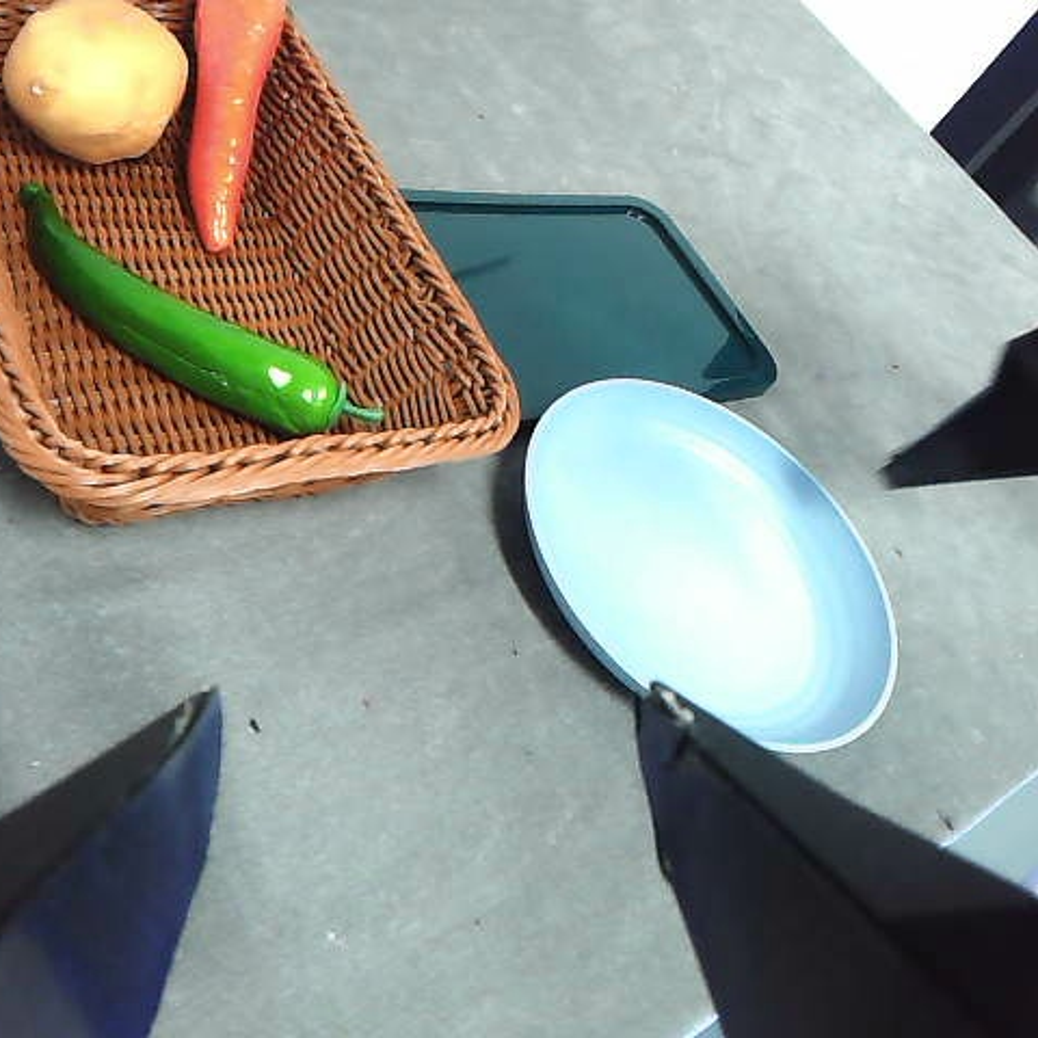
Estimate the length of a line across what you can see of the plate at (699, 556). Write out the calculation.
Physical size ≈ 19.7 cm
Edge pixels: (549, 411), (866, 727)
Size in the image = √((866 - 549)² + (727 - 411)²) = 448 px
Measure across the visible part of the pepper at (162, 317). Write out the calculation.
Physical size ≈ 14.1 cm
Edge pixels: (29, 233), (334, 425)
Size in the image = √((334 - 29)² + (425 - 233)²) = 360 px
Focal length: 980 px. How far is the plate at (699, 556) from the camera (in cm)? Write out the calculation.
Distance = focal length × physical size / size in the image = 980 × 19.7 / 448 = 43.1 cm
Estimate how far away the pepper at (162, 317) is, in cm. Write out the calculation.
Distance = focal length × physical size / size in the image = 980 × 14.1 / 360 = 38.4 cm
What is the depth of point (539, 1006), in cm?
31.7
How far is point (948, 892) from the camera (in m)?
0.079
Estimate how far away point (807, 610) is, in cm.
49.0
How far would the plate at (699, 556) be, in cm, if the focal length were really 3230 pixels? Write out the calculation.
Distance = focal length × physical size / size in the image = 3230 × 19.7 / 448 = 142.0 cm
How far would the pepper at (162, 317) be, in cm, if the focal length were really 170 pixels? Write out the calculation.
Distance = focal length × physical size / size in the image = 170 × 14.1 / 360 = 6.7 cm
